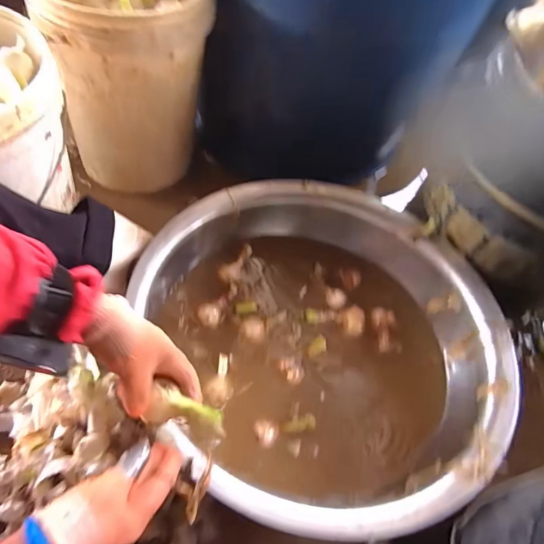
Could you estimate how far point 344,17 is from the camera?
80.4 centimetres

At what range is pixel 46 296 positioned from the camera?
33.8cm

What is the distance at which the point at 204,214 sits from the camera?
72.1 cm

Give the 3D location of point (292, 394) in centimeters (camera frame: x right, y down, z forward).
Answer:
(2.9, 19.8, 64.5)

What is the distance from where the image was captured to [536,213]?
2.249 ft

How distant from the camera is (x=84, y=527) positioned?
30.2cm

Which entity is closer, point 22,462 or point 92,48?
point 22,462

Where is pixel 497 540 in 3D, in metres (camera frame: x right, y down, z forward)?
(0.226, 0.279, 0.433)

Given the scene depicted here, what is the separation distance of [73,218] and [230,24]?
532mm

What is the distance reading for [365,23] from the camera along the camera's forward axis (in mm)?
809

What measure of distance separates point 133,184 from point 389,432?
0.711 metres

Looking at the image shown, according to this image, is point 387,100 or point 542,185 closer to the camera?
point 542,185

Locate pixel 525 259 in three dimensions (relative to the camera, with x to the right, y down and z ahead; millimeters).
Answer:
(379, -9, 721)

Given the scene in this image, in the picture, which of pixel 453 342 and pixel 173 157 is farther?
pixel 173 157

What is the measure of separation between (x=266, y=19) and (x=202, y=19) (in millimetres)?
146

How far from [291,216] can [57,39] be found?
49.6 centimetres

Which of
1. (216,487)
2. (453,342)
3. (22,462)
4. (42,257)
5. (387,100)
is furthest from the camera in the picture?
(387,100)

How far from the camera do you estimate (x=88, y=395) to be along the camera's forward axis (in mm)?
548

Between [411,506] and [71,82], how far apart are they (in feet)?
2.829

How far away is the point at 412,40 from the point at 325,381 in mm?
607

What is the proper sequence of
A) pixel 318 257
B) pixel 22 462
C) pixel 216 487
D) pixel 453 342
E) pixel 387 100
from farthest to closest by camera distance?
pixel 387 100
pixel 318 257
pixel 453 342
pixel 22 462
pixel 216 487

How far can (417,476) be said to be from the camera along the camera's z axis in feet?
1.936

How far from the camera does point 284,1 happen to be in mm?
795
